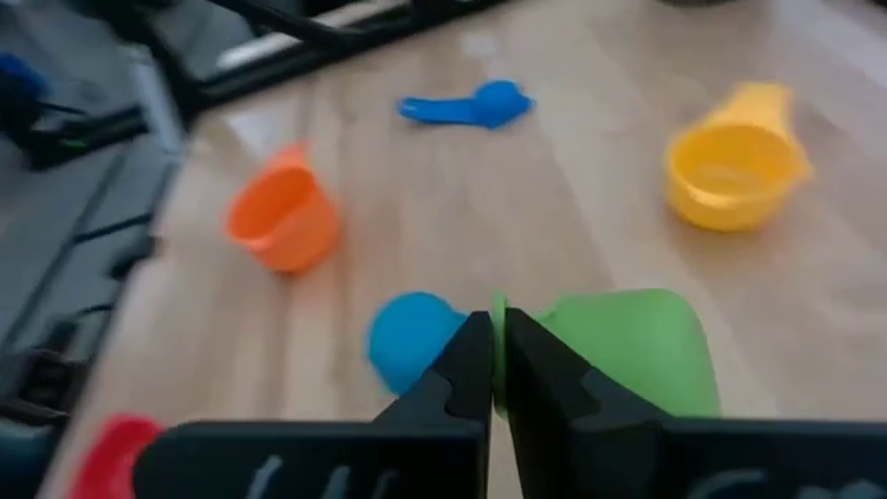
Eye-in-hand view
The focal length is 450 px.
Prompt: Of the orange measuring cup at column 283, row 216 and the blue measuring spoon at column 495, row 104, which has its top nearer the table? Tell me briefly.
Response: The one that's less tall is the blue measuring spoon.

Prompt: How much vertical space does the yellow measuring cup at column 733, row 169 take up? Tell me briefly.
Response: The yellow measuring cup at column 733, row 169 stands 3.8 centimetres high.

